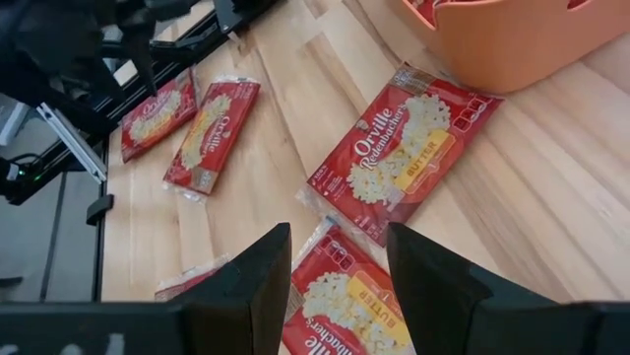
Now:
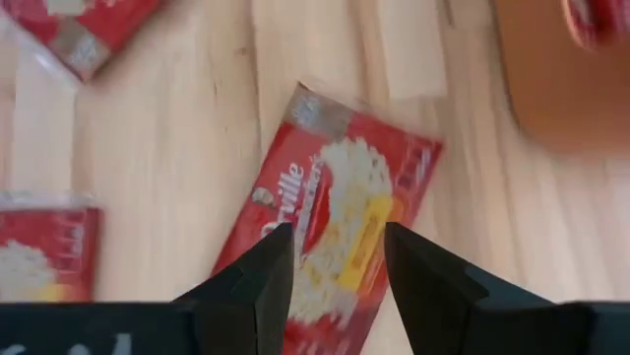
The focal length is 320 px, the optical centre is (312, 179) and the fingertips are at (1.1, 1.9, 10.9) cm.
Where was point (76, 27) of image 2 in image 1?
[199, 169]
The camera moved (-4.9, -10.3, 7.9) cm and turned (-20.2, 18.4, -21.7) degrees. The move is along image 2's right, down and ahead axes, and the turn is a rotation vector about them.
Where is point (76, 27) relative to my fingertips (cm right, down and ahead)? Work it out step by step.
In image 1: (199, 169)
Lens distortion: small
Without the rotation = (199, 169) rotated by (20.2, -18.4, 21.7) degrees = (84, -44)
Disparity in y = -44 - 27 = -71 px
Pixels from centre = -44 - 179 = -223 px
Depth = (focal length * move down - pixels from centre * move ahead) / disparity = (320 * (-10.3) - (-223) * 7.9) / (-71) = (-3296 - (-1761.7)) / (-71) = -1534.3 / (-71) = 21.6 cm
Right of the camera ~ -16.2 cm
Down from the camera ~ -10.5 cm
Offset = (right, down, depth) - fingertips = (-16.2, -10.5, 21.6) - (1.1, 1.9, 10.9) = (-17.3, -12.4, 10.7) cm
Between the fingers? no
